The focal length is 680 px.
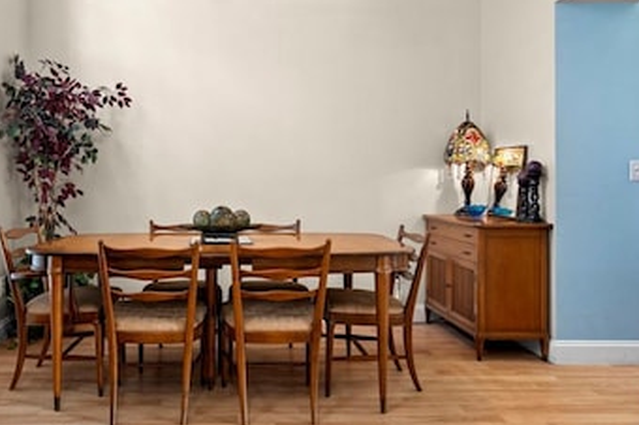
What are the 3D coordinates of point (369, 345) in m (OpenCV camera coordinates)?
(0.32, 0.89, 4.73)

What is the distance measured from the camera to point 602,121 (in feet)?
14.1

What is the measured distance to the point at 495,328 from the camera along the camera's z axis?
4364mm

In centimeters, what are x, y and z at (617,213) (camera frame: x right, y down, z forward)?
(176, 0, 434)

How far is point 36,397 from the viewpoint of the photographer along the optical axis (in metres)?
3.30

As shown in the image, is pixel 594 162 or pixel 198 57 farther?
pixel 198 57

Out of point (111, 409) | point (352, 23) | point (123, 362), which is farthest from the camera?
point (352, 23)

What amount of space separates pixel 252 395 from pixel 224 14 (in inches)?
117

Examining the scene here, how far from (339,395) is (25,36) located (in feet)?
11.4

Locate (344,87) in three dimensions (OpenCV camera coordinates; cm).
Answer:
(18, -97, 529)

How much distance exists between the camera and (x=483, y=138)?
17.1 feet

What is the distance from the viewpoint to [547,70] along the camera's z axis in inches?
171

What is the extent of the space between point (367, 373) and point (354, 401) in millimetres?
501

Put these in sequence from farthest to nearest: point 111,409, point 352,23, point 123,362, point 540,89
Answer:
point 352,23, point 540,89, point 123,362, point 111,409

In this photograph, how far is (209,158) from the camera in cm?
517

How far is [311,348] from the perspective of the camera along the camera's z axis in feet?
10.3

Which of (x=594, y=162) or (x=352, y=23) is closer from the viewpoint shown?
(x=594, y=162)

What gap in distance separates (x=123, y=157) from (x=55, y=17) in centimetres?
119

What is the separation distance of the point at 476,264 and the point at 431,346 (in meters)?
0.68

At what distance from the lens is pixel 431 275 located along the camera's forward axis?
531cm

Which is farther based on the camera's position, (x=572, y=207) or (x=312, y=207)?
(x=312, y=207)

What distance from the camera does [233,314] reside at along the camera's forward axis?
125 inches

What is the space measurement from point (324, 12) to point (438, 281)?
86.9 inches
